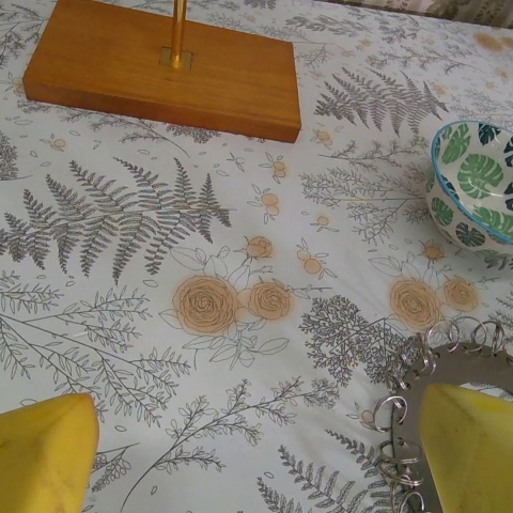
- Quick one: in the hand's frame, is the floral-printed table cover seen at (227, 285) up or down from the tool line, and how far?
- down 0.062 metres
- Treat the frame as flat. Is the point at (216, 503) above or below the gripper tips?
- below
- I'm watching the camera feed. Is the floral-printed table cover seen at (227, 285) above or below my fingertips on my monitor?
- above
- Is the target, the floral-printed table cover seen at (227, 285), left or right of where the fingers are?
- left
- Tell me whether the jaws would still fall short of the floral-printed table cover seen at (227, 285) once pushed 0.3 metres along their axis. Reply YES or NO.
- NO
